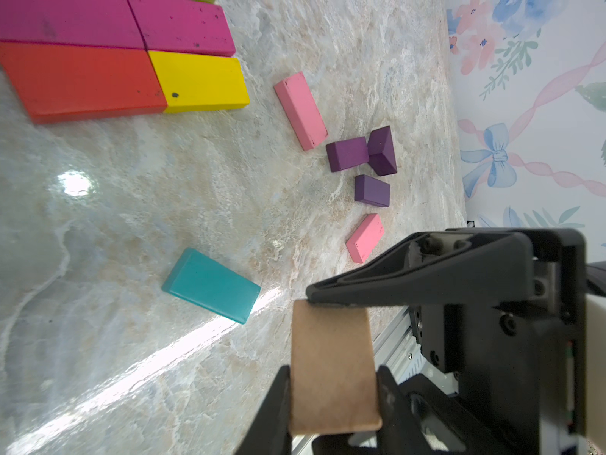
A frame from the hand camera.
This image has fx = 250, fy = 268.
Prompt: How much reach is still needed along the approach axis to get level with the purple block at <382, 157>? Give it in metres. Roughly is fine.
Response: 0.26

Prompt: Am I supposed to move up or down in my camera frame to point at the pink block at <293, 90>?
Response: up

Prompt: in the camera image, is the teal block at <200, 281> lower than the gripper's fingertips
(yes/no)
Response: no

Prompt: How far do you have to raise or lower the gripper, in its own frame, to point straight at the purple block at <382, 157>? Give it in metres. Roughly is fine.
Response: 0.02 up

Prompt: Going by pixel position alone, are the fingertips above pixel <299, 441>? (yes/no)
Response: yes

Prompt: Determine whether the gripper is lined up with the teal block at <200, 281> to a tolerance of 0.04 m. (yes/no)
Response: no

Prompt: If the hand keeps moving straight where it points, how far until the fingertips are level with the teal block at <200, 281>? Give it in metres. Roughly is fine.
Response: 0.08

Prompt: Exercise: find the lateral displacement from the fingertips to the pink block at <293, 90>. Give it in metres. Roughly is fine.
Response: 0.04 left

